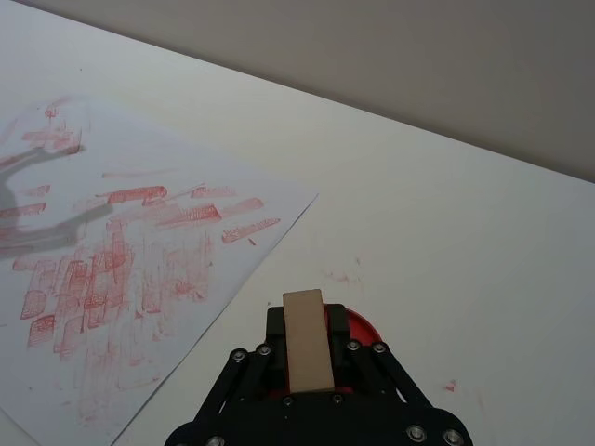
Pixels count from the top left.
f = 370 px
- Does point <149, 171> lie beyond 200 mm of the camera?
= Yes
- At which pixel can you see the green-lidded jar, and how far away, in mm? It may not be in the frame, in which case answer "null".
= null
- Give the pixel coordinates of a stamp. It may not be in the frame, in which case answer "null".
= <309, 349>
